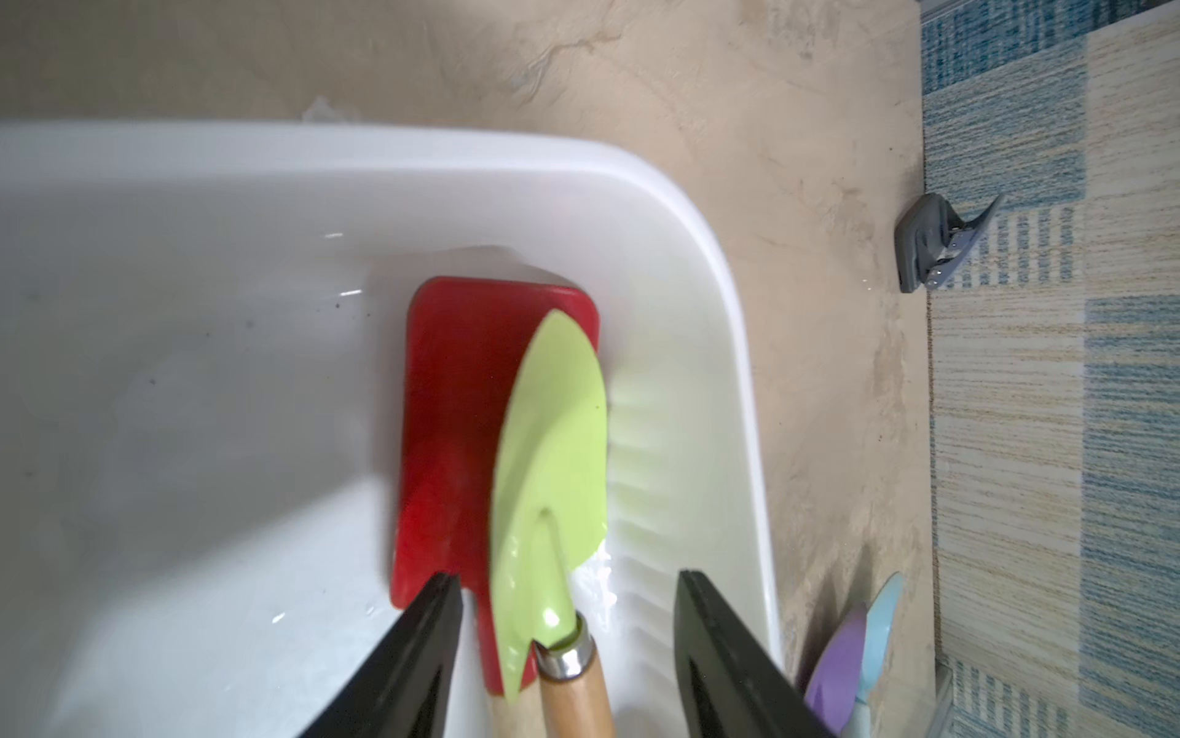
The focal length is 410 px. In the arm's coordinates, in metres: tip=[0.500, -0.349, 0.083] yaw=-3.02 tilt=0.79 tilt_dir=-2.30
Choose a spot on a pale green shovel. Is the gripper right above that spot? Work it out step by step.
Pale green shovel: at (549, 448)
Where the gripper would land: (533, 564)
Error right in the image ~ 0.005 m
Error up in the image ~ 0.029 m
Image right, in the arm's axes = (cos(yaw), sin(yaw)) = (cos(-3.02), sin(-3.02)) = (-0.993, -0.121)
Image up, in the arm's axes = (-sin(yaw), cos(yaw)) = (0.121, -0.993)
Move = error right * image right + error up * image up = 0.005 * (-0.993, -0.121) + 0.029 * (0.121, -0.993) = (-0.001, -0.029) m
Target = tip + move = (0.500, -0.349) + (-0.001, -0.029) = (0.499, -0.378) m
Length of the move = sqrt((-0.001)**2 + (-0.029)**2) = 0.029 m
Lined up (within 0.02 m)? 0.029 >= 0.02, so no
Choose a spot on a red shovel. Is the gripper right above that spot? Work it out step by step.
Red shovel: at (447, 395)
Where the gripper would land: (533, 564)
Error right in the image ~ -0.017 m
Error up in the image ~ 0.042 m
Image right, in the arm's axes = (cos(yaw), sin(yaw)) = (cos(-3.02), sin(-3.02)) = (-0.993, -0.121)
Image up, in the arm's axes = (-sin(yaw), cos(yaw)) = (0.121, -0.993)
Move = error right * image right + error up * image up = -0.017 * (-0.993, -0.121) + 0.042 * (0.121, -0.993) = (0.022, -0.040) m
Target = tip + move = (0.500, -0.349) + (0.022, -0.040) = (0.522, -0.389) m
Length of the move = sqrt(0.022**2 + (-0.040)**2) = 0.046 m
Lined up (within 0.02 m)? 0.046 >= 0.02, so no
